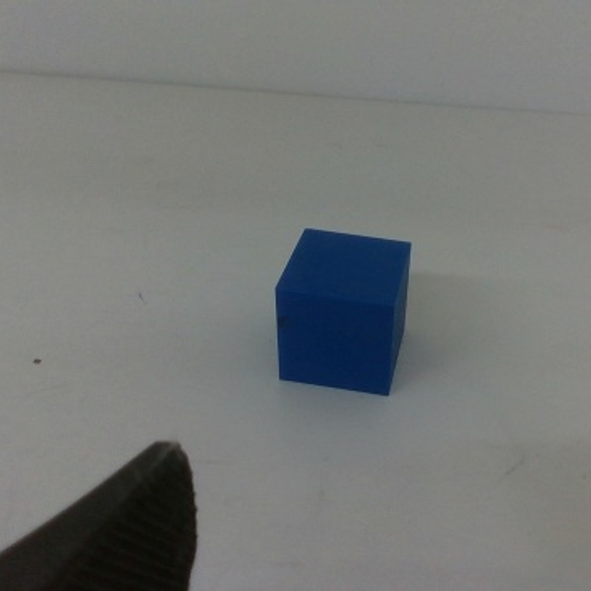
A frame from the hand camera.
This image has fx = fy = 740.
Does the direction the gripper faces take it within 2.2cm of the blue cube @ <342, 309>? No.
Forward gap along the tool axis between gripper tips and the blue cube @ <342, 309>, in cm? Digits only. 17.9
